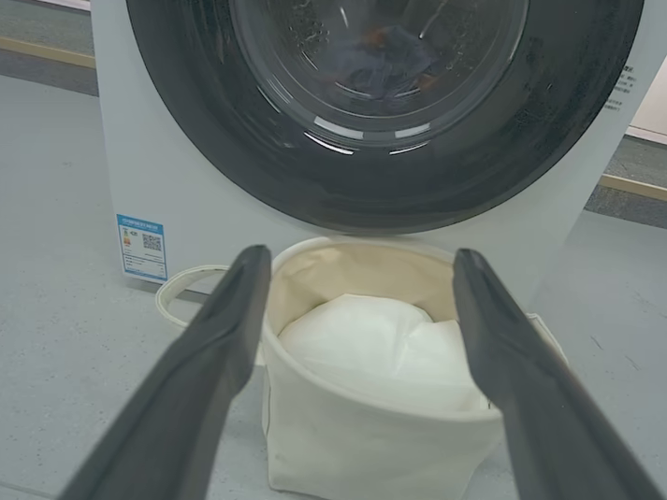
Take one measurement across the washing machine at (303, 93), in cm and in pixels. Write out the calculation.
Actual size ≈ 60.2 cm
Opposite edges: (100, 93), (644, 93)
Size in pixels = 644 − 100 = 544 px
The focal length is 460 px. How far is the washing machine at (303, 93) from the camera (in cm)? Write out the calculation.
Distance from the camera = focal length × actual size ÷ size in pixels = 460 × 60.2 ÷ 544 = 50.9 cm
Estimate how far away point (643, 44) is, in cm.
44.8
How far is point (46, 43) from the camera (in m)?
1.197
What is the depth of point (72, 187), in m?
0.872
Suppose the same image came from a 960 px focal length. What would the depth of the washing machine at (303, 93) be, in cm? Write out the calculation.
Distance from the camera = focal length × actual size ÷ size in pixels = 960 × 60.2 ÷ 544 = 106.2 cm
